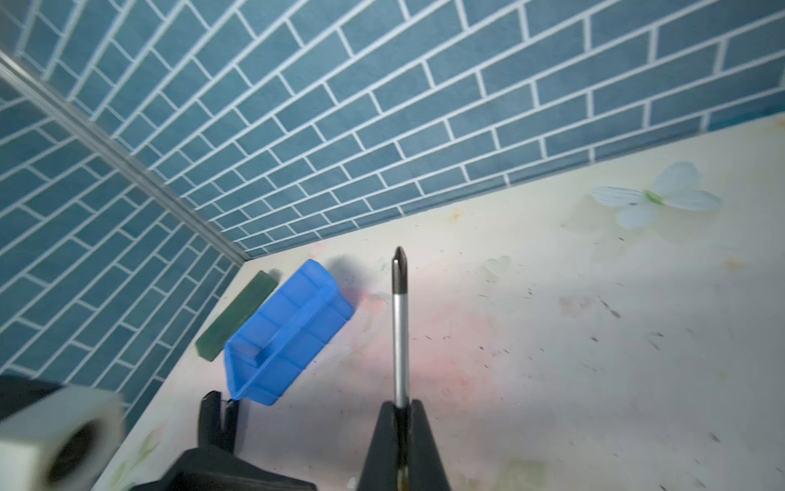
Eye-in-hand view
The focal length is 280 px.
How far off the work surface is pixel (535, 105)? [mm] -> It's 98 mm up.
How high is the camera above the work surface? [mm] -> It's 300 mm up.
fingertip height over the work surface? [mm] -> I'd estimate 211 mm.
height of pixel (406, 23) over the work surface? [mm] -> Its height is 258 mm.
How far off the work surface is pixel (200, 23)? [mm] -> It's 393 mm up.
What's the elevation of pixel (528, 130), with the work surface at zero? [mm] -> It's 66 mm up.
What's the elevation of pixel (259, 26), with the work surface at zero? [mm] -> It's 349 mm up.
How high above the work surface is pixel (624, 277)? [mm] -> Its height is 0 mm.
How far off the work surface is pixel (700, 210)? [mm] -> Its height is 0 mm.
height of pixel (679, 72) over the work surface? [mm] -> It's 75 mm up.
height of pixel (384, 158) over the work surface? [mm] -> Its height is 109 mm.
